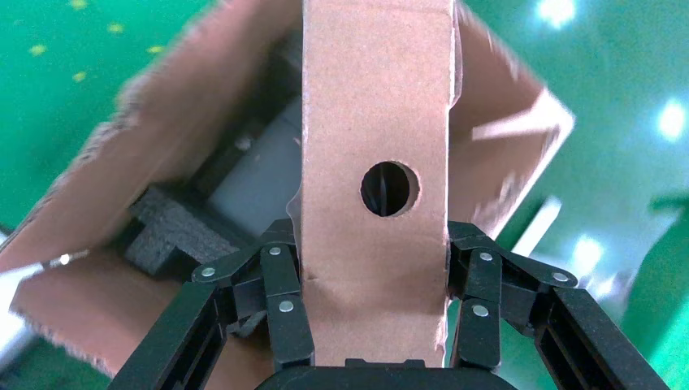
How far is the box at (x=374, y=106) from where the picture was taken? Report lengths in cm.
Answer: It's roughly 11.5 cm from the lens.
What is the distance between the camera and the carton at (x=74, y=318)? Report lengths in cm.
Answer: Looks like 29.8 cm.
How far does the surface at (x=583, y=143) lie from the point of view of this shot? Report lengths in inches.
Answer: It's 22.3 in away.
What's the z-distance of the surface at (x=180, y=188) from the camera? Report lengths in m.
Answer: It's about 0.453 m away.
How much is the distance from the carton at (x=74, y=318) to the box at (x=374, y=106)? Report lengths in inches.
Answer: Just about 13.0 in.
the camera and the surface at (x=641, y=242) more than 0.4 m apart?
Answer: Yes
